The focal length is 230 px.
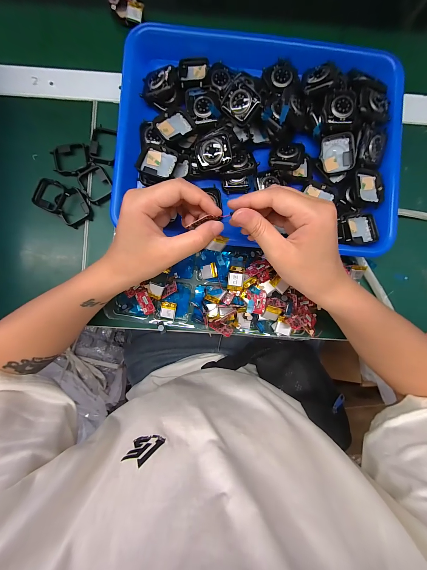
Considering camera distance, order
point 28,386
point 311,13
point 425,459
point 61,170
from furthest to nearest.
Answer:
point 311,13, point 61,170, point 28,386, point 425,459

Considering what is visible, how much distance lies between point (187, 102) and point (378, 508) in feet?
1.41

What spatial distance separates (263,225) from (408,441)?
9.92 inches

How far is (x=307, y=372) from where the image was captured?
1.249ft

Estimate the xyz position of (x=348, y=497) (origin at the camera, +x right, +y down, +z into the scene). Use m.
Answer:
(0.111, 0.174, 0.188)

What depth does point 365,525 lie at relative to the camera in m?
0.17

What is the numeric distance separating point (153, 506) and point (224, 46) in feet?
1.66

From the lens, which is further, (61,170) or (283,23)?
(283,23)

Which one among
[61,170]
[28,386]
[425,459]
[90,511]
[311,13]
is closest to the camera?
[90,511]

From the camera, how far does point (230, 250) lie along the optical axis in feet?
0.95

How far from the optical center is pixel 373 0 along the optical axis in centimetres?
134.0

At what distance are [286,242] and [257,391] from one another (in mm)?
213

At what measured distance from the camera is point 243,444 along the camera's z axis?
223 millimetres

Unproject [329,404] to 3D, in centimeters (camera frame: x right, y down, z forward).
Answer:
(19.1, 19.7, 37.5)

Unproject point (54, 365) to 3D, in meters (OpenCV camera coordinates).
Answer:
(-0.556, 0.280, 0.796)

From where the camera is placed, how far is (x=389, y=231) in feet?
0.87

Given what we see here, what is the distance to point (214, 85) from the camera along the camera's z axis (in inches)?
10.63

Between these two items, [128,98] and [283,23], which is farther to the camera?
[283,23]

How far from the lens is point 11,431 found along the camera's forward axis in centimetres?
20.3

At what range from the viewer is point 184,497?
0.17 m

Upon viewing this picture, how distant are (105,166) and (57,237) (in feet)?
0.36

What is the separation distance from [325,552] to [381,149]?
0.38 metres

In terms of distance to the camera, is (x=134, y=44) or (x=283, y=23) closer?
(x=134, y=44)
